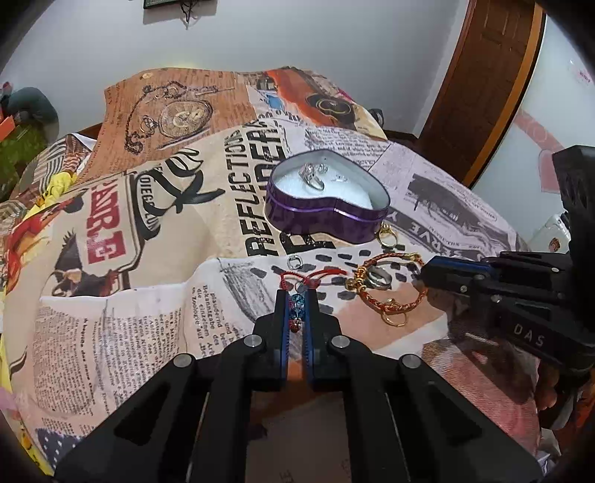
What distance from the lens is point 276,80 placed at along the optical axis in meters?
0.62

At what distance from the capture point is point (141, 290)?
126 mm

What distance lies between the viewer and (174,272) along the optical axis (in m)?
0.14

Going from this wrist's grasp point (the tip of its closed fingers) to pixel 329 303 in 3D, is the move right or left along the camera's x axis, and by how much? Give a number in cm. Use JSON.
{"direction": "right", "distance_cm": 1.9}

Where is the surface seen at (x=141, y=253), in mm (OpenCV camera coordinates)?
(-128, 12, 155)

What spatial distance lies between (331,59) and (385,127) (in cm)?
87.0

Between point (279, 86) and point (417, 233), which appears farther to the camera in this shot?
point (279, 86)

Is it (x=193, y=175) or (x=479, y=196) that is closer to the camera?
(x=193, y=175)

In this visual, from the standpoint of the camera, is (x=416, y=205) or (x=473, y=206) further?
(x=473, y=206)

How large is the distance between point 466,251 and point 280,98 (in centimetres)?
60.0

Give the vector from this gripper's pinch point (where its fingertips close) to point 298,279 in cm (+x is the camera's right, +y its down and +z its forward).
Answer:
(0.0, -0.9, 1.4)

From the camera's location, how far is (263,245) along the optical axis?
15.8 cm

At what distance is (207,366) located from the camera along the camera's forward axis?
0.213 ft

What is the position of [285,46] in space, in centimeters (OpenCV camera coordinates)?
(-7.4, -115.2, 100.6)

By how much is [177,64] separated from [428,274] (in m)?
1.45

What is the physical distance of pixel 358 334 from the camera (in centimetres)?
11.7

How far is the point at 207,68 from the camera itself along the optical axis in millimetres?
963

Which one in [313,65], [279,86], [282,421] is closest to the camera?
[282,421]

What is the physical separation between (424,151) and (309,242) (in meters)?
2.21

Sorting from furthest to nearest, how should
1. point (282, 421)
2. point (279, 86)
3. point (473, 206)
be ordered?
point (279, 86) > point (473, 206) > point (282, 421)

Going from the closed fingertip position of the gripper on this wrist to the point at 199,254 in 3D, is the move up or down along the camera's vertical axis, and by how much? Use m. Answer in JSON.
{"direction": "up", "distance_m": 0.025}

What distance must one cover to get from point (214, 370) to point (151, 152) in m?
0.45

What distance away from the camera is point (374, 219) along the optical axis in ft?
0.55

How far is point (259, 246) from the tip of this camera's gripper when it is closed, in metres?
0.05

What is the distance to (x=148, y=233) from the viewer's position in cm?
17.0

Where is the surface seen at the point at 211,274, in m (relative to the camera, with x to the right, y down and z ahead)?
(-0.052, 0.021, 0.129)

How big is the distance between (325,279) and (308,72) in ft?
2.59
